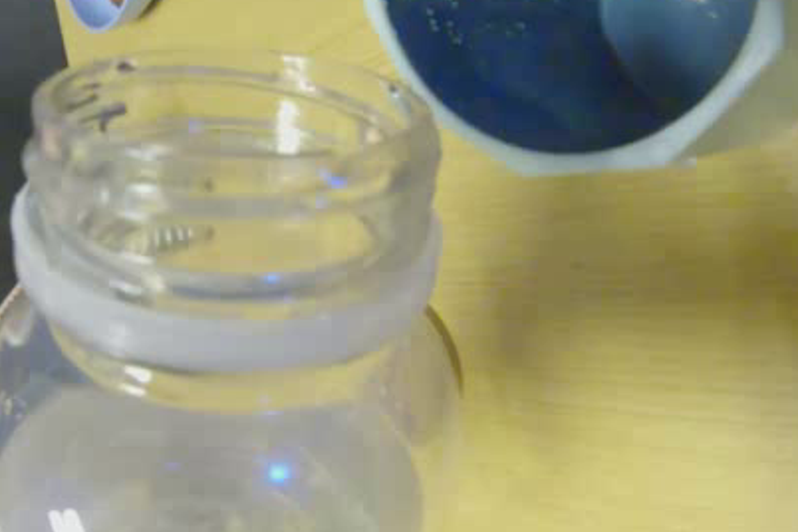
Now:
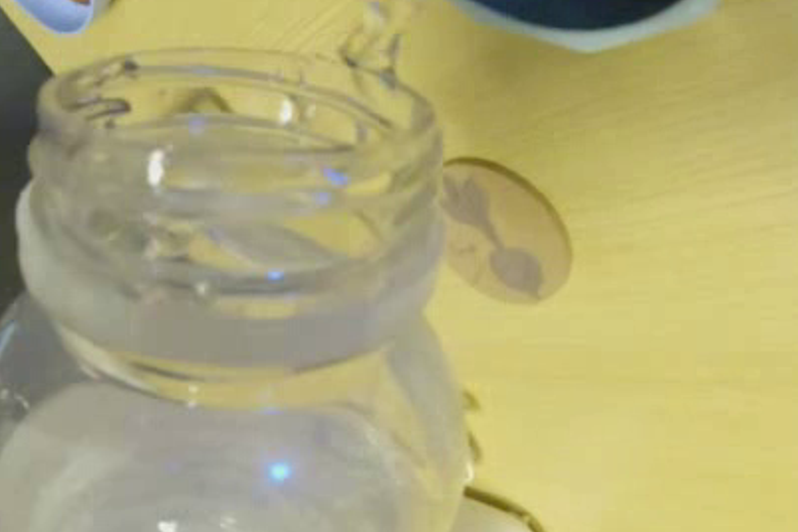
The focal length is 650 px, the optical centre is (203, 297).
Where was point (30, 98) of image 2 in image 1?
[31, 88]
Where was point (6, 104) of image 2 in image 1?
[11, 77]
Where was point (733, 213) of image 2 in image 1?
[619, 374]
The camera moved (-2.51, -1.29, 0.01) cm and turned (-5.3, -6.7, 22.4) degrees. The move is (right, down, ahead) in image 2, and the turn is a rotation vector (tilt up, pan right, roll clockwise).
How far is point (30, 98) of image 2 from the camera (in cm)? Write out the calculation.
Same point in image 1: (31, 88)
Lens distortion: too large to triangulate
Depth by eye ≈ 67.1 cm
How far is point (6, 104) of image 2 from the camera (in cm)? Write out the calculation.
Same point in image 1: (11, 77)
Lens distortion: too large to triangulate
Depth by eye ≈ 66.2 cm
